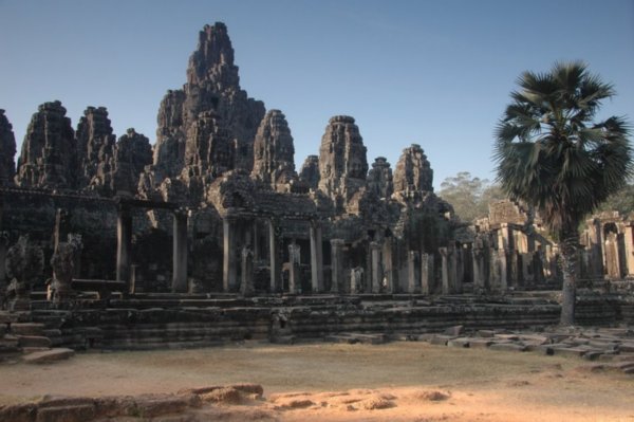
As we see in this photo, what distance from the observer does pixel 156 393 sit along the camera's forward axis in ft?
19.6

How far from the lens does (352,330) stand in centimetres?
1484

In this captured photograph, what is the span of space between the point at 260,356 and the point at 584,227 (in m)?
40.6

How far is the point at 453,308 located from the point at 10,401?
13143 millimetres

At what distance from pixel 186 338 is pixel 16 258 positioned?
13.5 feet

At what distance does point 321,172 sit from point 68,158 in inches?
882

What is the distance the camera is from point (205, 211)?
31.5 meters

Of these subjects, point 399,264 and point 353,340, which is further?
point 399,264

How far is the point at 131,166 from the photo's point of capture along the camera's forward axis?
4684 cm

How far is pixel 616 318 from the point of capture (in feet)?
67.7

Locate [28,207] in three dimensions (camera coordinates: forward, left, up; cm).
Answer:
(2895, 1383, 15)

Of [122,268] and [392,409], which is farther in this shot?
[122,268]

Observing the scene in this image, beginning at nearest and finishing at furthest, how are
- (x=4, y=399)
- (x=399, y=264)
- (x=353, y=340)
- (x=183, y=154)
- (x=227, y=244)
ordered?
(x=4, y=399), (x=353, y=340), (x=227, y=244), (x=399, y=264), (x=183, y=154)

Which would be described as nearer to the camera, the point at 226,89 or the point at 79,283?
the point at 79,283

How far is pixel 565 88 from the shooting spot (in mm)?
16672

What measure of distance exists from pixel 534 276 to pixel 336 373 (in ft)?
105

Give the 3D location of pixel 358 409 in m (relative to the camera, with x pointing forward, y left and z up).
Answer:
(6.04, -0.42, -1.98)

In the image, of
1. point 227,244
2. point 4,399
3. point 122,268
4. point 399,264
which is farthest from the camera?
point 399,264

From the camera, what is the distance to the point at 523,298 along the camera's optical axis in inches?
898

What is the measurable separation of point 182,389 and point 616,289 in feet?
92.6

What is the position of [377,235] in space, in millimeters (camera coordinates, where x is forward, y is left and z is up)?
(34375, -3451, -1380)

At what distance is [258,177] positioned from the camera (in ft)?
167

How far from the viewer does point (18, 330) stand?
10180 millimetres
